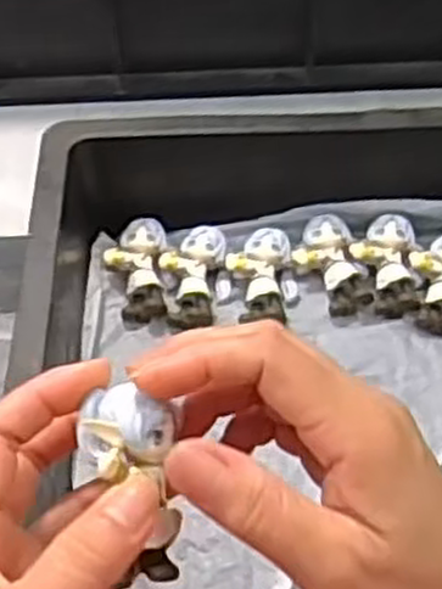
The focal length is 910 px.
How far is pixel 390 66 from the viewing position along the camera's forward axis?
2.075ft

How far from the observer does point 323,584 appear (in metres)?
0.262

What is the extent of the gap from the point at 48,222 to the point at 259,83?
239 millimetres

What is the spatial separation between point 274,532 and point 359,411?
1.70 inches

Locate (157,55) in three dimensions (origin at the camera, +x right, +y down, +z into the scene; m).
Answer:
(-0.043, -0.164, 0.616)

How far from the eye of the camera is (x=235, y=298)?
0.528 meters

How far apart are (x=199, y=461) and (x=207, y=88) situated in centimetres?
42.3

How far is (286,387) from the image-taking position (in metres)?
0.271

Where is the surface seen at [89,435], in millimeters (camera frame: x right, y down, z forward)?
(-41, 43, 284)

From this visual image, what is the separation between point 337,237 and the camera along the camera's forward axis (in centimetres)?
53.4

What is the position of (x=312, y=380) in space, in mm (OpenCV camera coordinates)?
(27, 25, 273)

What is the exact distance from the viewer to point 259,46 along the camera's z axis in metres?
0.614

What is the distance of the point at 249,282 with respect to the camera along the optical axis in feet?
1.732

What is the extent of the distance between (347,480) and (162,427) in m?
0.059

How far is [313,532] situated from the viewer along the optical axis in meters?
0.261

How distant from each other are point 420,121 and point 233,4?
162 mm

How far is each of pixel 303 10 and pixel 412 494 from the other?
15.81 inches

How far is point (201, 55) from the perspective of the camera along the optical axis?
0.619 m
